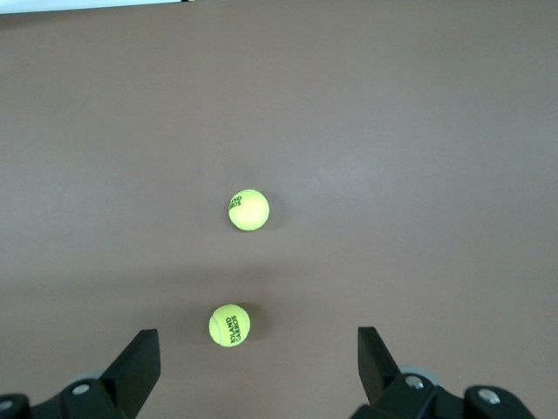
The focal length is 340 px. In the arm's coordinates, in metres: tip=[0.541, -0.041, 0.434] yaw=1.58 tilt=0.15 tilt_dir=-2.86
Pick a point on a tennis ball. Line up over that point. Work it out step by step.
Tennis ball: pixel (229, 322)
Going straight down, the gripper lands at: (283, 251)
Offset right in the image ~ -0.087 m
Offset up in the image ~ -0.107 m
Image right, in the arm's axes = (cos(yaw), sin(yaw)) = (cos(1.58), sin(1.58)) = (-0.009, 1.000)
Image up, in the arm's axes = (-sin(yaw), cos(yaw)) = (-1.000, -0.009)
Move = offset right * image right + offset up * image up = -0.087 * (-0.009, 1.000) + (-0.107) * (-1.000, -0.009) = (0.108, -0.086) m
New position = tip + move = (0.541, -0.041) + (0.108, -0.086) = (0.649, -0.127) m
Length of the move = sqrt(0.108**2 + (-0.086)**2) = 0.138 m
Lined up to begin with (within 0.02 m)? 0.138 >= 0.02, so no
